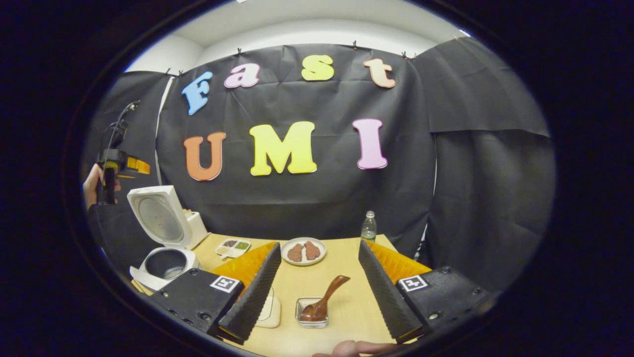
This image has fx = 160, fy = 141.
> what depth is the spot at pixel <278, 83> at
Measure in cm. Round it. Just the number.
77
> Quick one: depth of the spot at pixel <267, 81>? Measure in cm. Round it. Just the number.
76
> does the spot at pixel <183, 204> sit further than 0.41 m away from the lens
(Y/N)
Y
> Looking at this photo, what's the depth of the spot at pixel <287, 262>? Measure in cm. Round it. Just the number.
57
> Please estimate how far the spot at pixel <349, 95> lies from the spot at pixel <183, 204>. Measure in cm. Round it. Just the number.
133
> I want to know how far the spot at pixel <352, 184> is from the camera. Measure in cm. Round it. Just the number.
83
